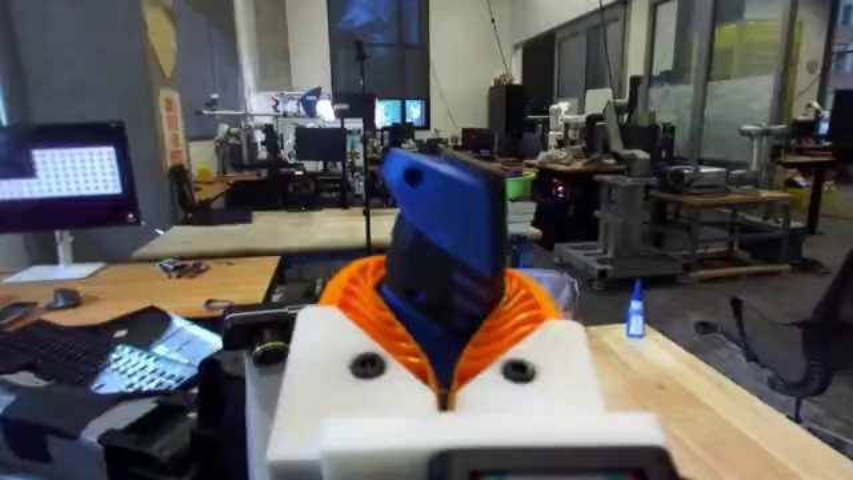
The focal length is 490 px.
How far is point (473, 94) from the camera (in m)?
6.955
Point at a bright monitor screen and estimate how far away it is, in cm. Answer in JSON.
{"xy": [69, 174], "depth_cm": 162.9}
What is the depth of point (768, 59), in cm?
449.3
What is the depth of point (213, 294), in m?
1.511
